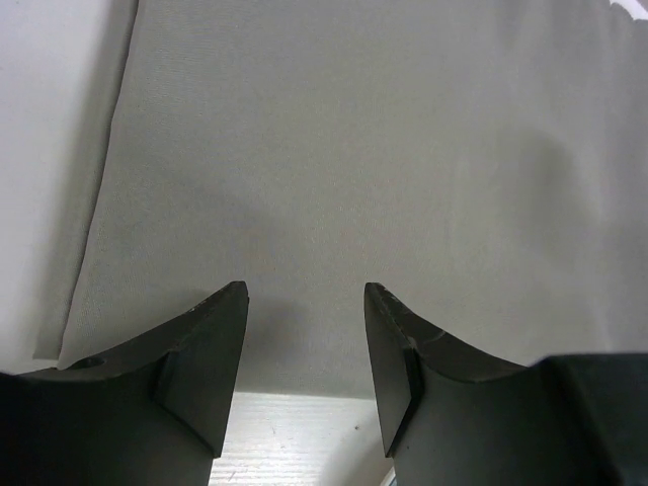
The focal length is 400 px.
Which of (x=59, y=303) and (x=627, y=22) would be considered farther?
(x=627, y=22)

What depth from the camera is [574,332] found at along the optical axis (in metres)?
0.312

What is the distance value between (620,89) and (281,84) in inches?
14.61

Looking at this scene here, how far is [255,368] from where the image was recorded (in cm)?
18.9

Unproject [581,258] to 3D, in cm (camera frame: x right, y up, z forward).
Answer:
(21.3, -0.8, 32.8)

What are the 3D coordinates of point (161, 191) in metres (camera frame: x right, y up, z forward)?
(-0.075, 0.026, 0.178)

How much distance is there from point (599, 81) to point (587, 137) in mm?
68

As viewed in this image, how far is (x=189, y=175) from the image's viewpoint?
18.5 cm

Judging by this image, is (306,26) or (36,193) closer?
(36,193)

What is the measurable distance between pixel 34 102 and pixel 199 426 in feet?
0.493

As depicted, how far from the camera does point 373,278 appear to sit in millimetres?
226

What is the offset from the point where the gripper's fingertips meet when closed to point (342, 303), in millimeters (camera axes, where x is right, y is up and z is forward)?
(14, -13, 66)

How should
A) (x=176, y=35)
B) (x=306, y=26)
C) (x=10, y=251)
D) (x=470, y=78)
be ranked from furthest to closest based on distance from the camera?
(x=470, y=78)
(x=306, y=26)
(x=176, y=35)
(x=10, y=251)

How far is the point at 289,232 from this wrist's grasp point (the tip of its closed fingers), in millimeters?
62

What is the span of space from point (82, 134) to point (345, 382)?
0.171m

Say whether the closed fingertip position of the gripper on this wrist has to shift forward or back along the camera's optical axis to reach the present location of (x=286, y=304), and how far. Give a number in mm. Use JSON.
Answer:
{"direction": "forward", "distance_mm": 51}

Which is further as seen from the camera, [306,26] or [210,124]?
[306,26]

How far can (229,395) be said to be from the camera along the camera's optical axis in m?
0.124

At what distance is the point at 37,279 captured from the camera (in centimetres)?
15.4

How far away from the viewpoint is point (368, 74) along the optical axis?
24.1 cm

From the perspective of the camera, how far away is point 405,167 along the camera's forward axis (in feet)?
0.808

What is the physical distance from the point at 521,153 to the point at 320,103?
0.573ft

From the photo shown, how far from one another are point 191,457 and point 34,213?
0.410 feet

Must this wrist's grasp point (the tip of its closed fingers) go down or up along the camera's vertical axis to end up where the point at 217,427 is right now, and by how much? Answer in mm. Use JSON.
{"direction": "down", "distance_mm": 34}

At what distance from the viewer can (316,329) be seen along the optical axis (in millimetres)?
207

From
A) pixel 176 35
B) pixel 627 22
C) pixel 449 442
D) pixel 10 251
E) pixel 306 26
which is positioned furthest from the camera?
pixel 627 22

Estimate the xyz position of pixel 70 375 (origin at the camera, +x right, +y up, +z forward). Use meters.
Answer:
(-0.041, -0.020, 0.063)
